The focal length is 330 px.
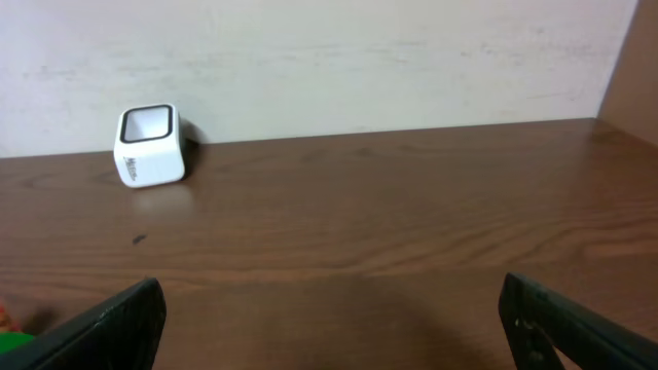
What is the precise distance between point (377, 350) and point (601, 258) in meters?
0.248

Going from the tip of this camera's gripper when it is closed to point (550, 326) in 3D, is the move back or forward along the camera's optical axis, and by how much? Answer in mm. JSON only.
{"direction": "back", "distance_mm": 21}

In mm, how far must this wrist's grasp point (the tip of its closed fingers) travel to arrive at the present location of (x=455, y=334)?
216

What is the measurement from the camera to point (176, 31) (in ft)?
1.693

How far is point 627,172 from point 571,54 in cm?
23.0

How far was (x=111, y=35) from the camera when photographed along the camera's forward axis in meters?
0.515

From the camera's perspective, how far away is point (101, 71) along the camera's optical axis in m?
0.542

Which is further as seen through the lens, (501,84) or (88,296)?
(501,84)

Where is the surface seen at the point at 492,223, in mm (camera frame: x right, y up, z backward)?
(191, -46, -380)

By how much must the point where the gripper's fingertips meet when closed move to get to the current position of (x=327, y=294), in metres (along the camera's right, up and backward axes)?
(0.002, -0.067, -0.210)

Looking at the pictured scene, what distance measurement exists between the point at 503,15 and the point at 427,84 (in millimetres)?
153

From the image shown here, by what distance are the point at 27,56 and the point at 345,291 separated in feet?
2.026

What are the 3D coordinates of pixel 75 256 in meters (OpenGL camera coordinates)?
(-0.279, -0.081, -0.367)

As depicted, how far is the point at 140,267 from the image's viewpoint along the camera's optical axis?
13.63 inches

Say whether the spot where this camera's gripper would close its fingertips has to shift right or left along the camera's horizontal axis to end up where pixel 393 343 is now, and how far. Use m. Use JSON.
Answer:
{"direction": "right", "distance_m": 0.053}

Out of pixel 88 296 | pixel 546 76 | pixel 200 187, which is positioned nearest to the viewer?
pixel 88 296

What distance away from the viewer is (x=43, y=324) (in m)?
0.292

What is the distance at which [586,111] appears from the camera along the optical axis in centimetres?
62.1

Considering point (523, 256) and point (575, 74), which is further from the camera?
point (575, 74)

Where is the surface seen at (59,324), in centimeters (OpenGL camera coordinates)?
(-23.5, -12.4, -29.1)

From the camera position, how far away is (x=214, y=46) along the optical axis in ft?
1.740

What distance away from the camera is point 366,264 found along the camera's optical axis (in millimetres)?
336

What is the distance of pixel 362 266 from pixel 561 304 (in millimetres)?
267

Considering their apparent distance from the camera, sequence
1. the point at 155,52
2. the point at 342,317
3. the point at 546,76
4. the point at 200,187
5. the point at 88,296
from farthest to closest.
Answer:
the point at 546,76 → the point at 155,52 → the point at 200,187 → the point at 88,296 → the point at 342,317

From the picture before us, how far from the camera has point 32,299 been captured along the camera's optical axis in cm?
31.7

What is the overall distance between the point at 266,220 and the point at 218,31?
319 millimetres

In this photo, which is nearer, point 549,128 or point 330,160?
point 330,160
